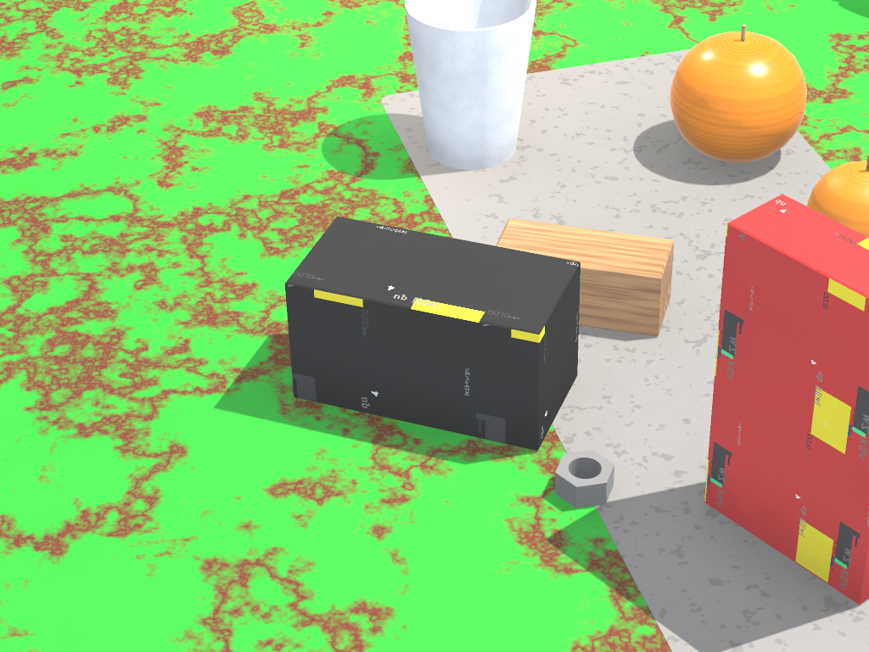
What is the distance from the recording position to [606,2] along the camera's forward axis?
1370 millimetres

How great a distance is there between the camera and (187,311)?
106.5 cm

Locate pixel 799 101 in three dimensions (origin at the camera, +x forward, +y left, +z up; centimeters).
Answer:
(114.8, -22.0, 13.5)

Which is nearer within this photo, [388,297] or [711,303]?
[388,297]

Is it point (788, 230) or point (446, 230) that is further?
point (446, 230)

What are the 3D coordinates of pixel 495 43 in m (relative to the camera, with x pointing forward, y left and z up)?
(1.123, -0.036, 0.166)

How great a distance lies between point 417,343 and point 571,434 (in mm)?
93

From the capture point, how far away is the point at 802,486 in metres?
0.860

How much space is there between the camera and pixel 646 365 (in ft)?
3.327

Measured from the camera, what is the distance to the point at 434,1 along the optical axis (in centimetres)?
117.7

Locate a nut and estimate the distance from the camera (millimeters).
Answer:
(584, 479), 918 millimeters

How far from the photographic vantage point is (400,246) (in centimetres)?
97.9

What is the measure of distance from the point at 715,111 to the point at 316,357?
0.315 metres

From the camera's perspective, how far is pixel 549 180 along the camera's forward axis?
1.170 metres

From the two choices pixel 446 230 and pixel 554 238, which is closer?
pixel 554 238

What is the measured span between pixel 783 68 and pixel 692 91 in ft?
0.183

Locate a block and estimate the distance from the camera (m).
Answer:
[608, 272], 1.019 m

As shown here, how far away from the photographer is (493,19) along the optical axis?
118.6cm

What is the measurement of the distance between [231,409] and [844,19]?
584 mm
